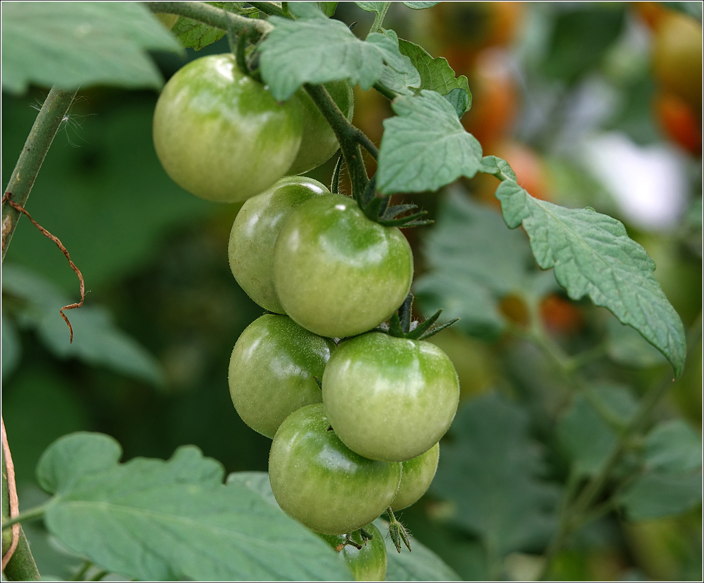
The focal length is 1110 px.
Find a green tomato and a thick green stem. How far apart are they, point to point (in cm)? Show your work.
Green tomato: pixel (223, 131), depth ~ 36.2 cm
Thick green stem: pixel (343, 137), depth ~ 38.2 cm
Difference in the image plane ~ 3.9 cm
Depth difference = 38.2 - 36.2 = 2.0 cm
Distance = sqrt(difference in the image plane**2 + depth difference**2) = sqrt(3.9**2 + 2.0**2) = 4.4 cm
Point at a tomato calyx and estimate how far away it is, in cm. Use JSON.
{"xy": [411, 326], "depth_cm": 42.2}
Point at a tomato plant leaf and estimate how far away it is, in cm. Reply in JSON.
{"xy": [598, 264], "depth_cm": 38.7}
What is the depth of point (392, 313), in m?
0.40
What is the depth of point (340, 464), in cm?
40.1
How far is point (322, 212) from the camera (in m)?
0.39
